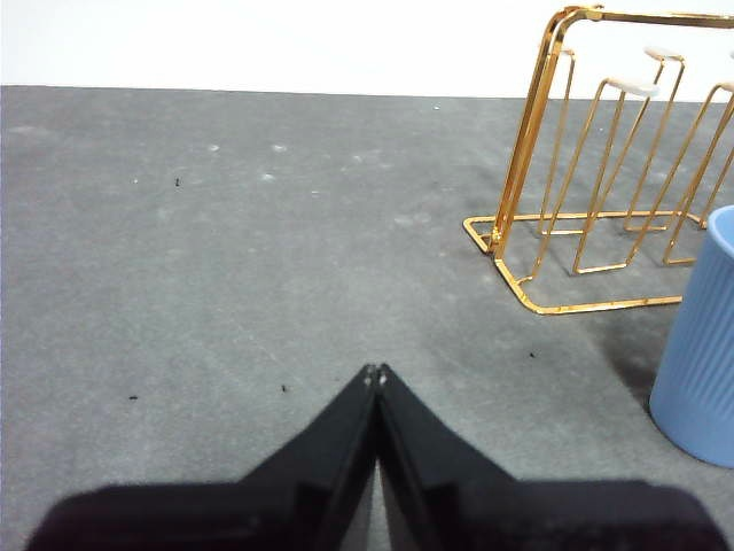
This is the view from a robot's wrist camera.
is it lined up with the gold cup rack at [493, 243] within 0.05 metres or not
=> no
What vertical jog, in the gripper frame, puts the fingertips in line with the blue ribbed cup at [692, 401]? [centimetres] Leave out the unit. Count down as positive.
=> 7.2
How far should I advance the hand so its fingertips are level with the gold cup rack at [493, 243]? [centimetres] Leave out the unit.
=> 26.6
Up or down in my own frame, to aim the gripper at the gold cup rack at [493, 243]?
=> down
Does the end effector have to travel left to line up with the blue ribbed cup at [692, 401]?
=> no
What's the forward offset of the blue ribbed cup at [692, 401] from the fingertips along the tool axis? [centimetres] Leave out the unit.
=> 9.9
